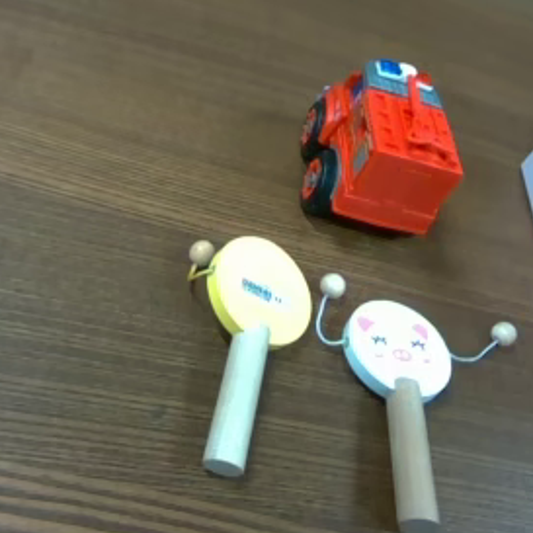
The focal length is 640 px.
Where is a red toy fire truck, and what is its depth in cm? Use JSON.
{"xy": [385, 151], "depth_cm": 28.2}
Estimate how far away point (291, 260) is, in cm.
29.1
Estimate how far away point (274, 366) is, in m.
0.267
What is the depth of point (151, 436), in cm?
23.1
